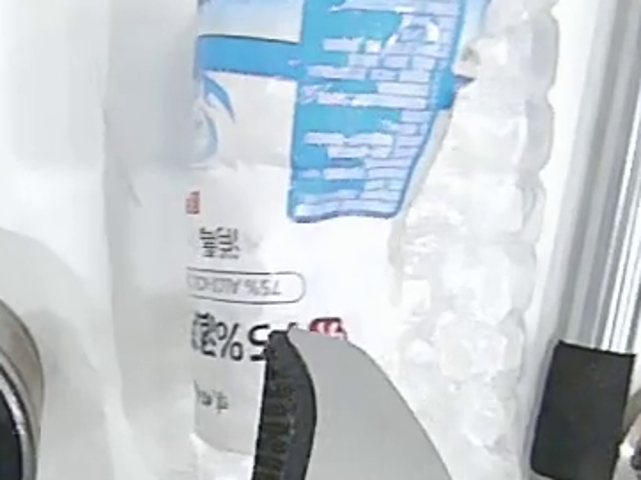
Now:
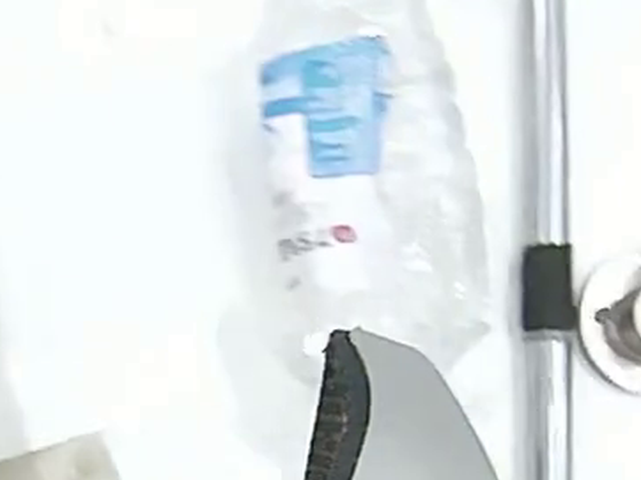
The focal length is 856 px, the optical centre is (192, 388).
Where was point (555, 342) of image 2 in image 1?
out of view
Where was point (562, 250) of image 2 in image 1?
[621, 363]
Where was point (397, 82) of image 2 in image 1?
[482, 47]
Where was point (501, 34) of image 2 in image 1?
out of view
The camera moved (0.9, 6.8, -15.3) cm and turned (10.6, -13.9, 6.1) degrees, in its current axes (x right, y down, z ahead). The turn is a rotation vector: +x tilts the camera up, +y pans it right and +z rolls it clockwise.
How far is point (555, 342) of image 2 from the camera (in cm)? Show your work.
Match in image 1: out of view, so can't triangulate
Depth ≈ 32.5 cm
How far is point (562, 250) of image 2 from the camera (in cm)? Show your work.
Match in image 1: (621, 363)
Lens distortion: too large to triangulate
Depth ≈ 32.2 cm
